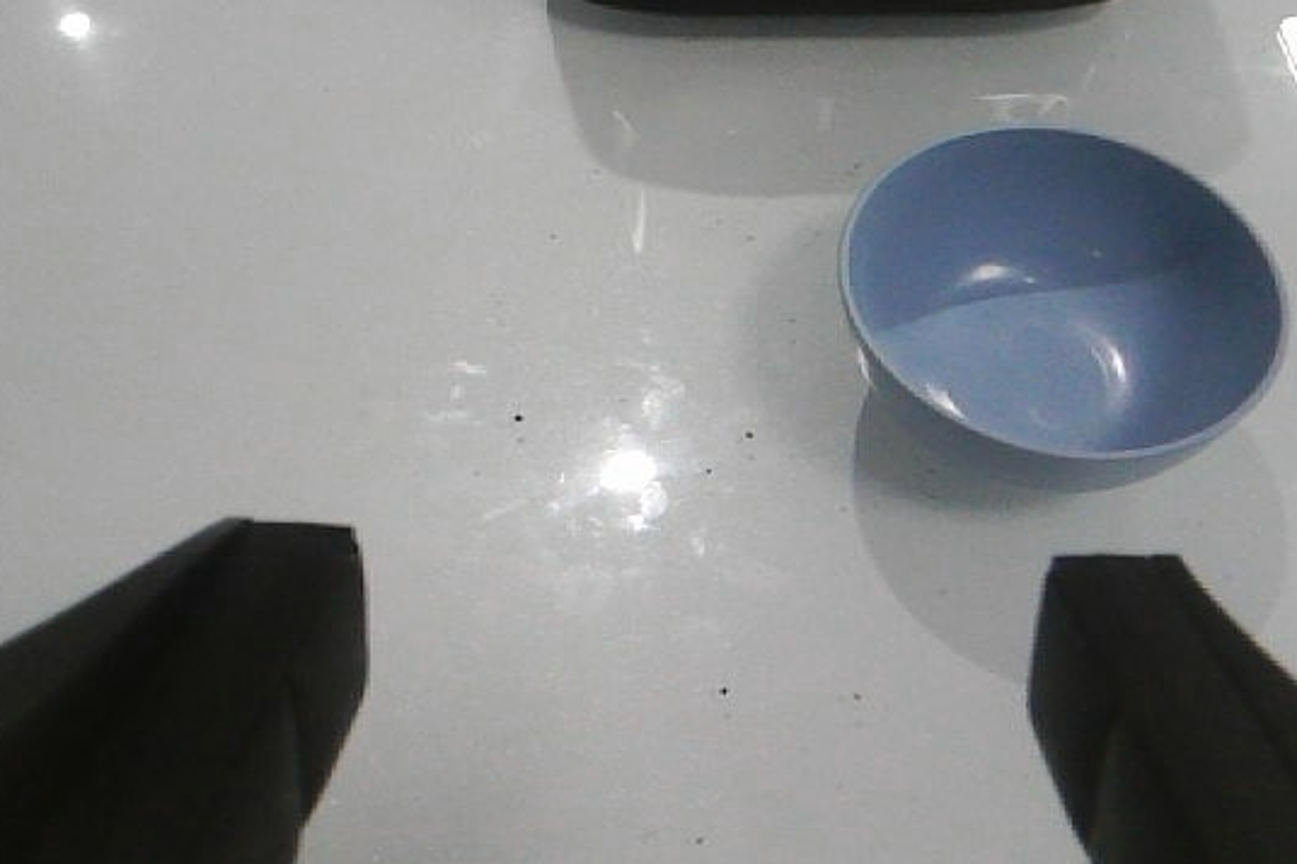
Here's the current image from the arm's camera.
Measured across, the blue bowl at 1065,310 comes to 13.1 centimetres.
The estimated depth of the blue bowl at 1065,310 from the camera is 42.2 centimetres.
